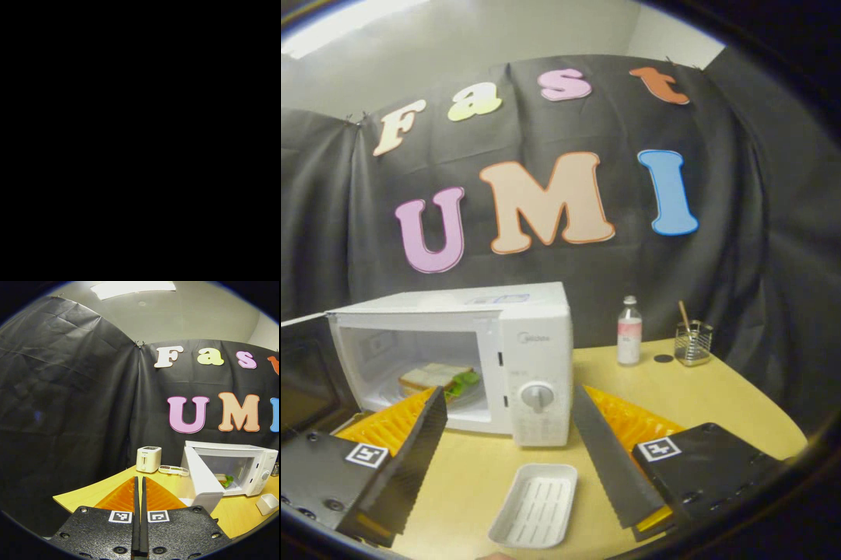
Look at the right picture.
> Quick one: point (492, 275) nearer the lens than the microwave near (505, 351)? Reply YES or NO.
NO
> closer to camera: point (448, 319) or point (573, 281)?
point (448, 319)
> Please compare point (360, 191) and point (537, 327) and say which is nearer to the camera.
point (537, 327)
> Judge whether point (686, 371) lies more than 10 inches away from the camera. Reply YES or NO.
YES
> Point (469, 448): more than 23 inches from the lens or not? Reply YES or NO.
NO
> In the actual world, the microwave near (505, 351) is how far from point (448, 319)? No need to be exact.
3 inches
